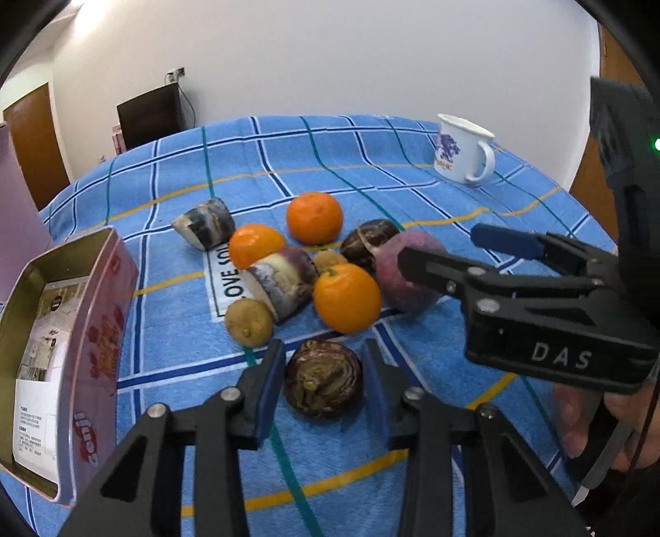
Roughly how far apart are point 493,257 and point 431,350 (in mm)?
140

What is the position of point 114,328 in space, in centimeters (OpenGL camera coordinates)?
(-14.1, -3.1, -12.5)

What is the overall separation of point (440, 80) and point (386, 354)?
4.322 feet

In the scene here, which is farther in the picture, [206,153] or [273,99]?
[273,99]

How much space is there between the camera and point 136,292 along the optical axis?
163 millimetres

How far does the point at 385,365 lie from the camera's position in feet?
0.314

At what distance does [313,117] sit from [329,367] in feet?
1.261

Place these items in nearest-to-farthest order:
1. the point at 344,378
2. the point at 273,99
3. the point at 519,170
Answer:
the point at 344,378
the point at 519,170
the point at 273,99

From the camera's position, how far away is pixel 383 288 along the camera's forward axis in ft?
0.479

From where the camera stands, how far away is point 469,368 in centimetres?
13.0

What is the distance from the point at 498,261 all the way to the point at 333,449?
8.60 inches

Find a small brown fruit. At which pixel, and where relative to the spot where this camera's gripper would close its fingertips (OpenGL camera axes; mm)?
(248,322), offset (-39, 14, 2)

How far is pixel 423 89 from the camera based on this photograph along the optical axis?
34.61 inches

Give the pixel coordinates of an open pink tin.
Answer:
(95,331)

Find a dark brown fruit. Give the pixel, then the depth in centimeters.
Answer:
[324,378], 10.5 centimeters

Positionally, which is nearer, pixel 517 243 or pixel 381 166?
pixel 517 243

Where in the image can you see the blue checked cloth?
[413, 198]

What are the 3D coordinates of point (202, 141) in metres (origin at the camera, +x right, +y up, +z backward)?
(-0.174, 0.205, -0.293)

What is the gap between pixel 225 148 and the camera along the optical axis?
0.300 m

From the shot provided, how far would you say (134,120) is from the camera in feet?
3.976

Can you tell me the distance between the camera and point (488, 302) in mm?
65
